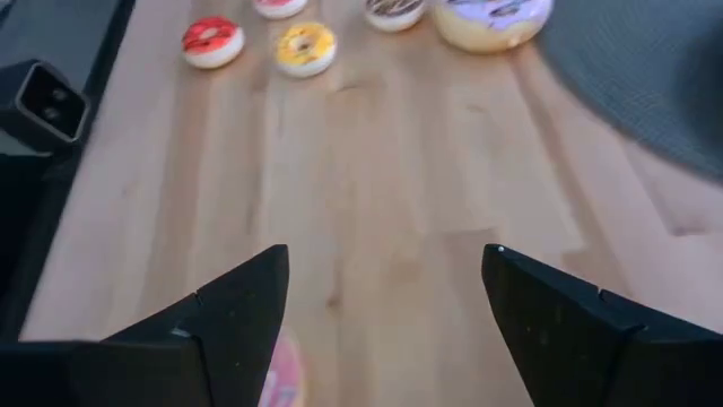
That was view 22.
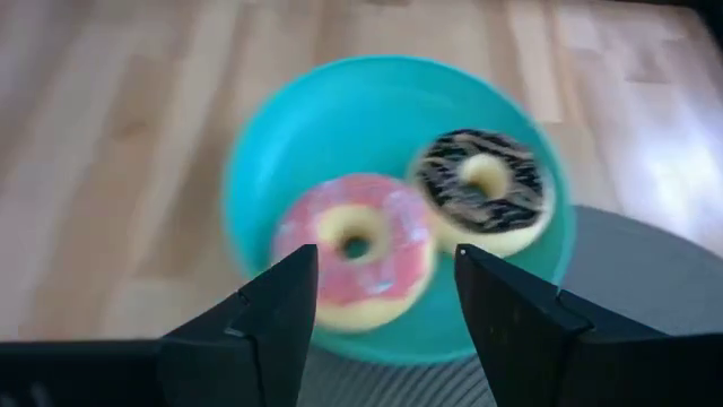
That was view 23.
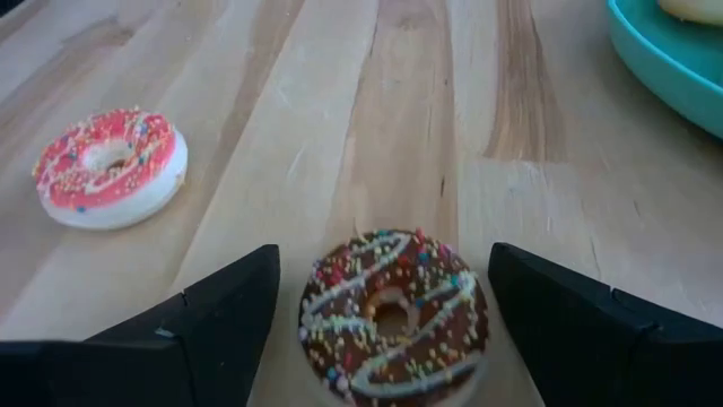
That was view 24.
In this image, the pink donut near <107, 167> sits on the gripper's left.
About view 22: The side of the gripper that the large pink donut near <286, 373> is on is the left.
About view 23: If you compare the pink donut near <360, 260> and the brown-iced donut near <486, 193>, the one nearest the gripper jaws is the pink donut.
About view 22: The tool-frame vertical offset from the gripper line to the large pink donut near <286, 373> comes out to 87 mm down.
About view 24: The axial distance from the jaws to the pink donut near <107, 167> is 31 mm.
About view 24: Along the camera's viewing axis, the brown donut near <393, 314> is 97 mm out.
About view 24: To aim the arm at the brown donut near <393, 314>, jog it 2 mm to the left and 6 mm down.
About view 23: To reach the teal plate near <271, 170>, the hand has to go left.
